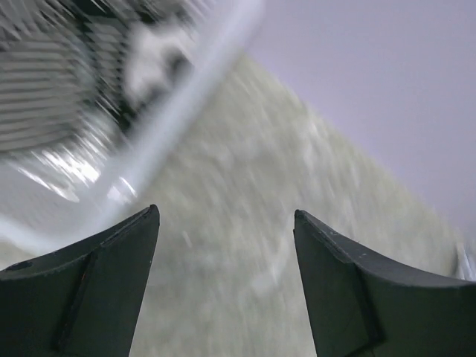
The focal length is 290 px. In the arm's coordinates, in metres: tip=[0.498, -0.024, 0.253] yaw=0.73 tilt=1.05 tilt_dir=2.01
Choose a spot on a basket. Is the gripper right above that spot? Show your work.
Basket: pixel (42, 221)
Going straight down, the gripper lands at: (147, 211)
Offset right in the picture ≈ -0.101 m
Offset up in the picture ≈ -0.010 m
Picture right, in the arm's axes = (cos(yaw), sin(yaw)) = (cos(0.73), sin(0.73)) = (0.745, 0.667)
Picture up, in the arm's axes = (-sin(yaw), cos(yaw)) = (-0.667, 0.745)
Move = offset right × picture right + offset up × picture up = -0.101 × (0.745, 0.667) + (-0.010) × (-0.667, 0.745) = (-0.069, -0.075) m
Goal = tip + move = (0.498, -0.024) + (-0.069, -0.075) = (0.429, -0.099) m
Length of the move = √((-0.069)² + (-0.075)²) = 0.102 m
Lined up (within 0.02 m)? 0.102 ≥ 0.02, so no
